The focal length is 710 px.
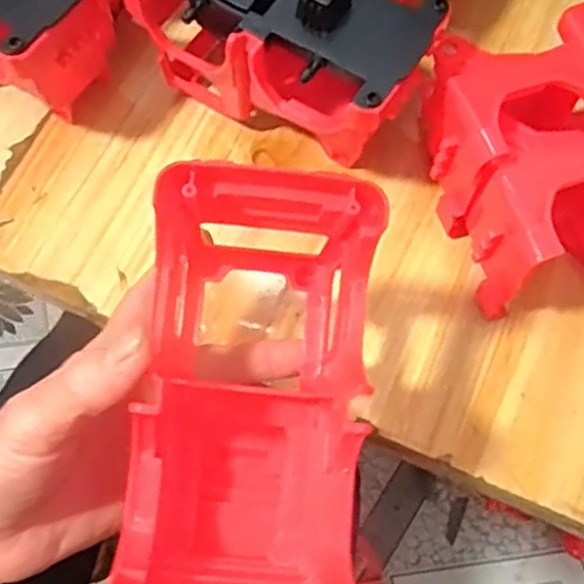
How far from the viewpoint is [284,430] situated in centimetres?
28.5

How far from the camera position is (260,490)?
296 millimetres

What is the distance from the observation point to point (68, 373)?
23.1cm

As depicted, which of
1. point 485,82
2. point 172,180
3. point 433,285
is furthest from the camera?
point 433,285

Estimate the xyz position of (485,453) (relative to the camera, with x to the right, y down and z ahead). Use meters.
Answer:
(0.096, 0.081, 0.358)

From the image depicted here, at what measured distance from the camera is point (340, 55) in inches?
13.90

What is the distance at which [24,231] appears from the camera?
401 mm

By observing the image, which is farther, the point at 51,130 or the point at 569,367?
the point at 51,130

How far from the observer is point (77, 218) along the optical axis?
1.330ft

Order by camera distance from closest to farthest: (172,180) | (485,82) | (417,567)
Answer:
(172,180), (485,82), (417,567)

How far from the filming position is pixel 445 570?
2.772 ft

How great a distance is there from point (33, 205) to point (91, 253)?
0.163 ft

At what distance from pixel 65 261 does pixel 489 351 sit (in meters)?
0.237

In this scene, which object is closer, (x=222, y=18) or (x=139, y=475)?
(x=139, y=475)

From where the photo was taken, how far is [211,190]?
0.252m

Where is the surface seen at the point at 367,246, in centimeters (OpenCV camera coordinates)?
(2.7, -1.7, 26.0)

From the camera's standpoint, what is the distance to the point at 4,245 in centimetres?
39.4

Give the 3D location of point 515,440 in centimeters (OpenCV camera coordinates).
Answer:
(11.3, 7.5, 36.2)

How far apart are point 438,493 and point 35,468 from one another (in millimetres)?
693

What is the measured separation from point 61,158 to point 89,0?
0.102 meters

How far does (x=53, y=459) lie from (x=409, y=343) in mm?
201

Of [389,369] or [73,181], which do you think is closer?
[389,369]

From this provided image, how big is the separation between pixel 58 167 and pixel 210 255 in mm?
163
